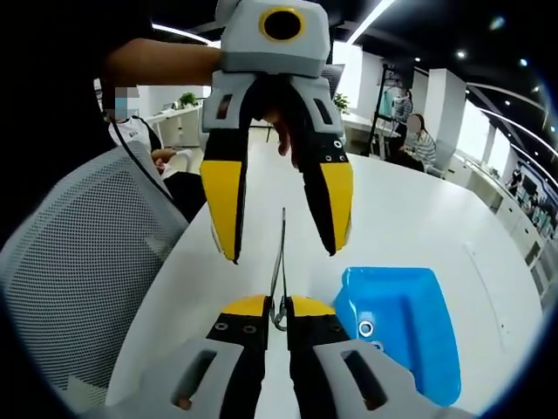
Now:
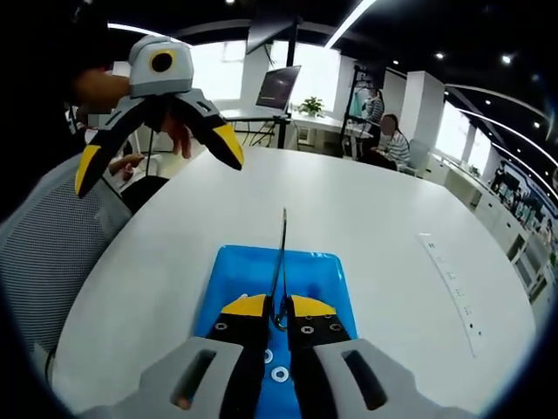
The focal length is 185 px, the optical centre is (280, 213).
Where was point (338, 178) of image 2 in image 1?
[392, 184]
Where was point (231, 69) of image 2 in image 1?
hidden
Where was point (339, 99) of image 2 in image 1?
[364, 96]
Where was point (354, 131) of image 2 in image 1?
[384, 130]
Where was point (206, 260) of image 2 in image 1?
[302, 279]
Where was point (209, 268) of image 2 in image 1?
[309, 288]
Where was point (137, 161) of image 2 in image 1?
[168, 156]
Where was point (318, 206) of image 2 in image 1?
[386, 215]
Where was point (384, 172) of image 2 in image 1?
[425, 177]
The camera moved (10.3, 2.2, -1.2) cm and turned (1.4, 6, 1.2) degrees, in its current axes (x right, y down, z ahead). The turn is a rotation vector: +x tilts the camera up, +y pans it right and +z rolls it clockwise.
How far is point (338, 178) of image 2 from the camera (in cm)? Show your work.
Match in image 1: (392, 184)
Lens distortion: too large to triangulate
Depth: about 50.1 cm
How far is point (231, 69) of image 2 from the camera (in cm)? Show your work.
Match in image 1: hidden, so can't triangulate
Depth: about 307.1 cm
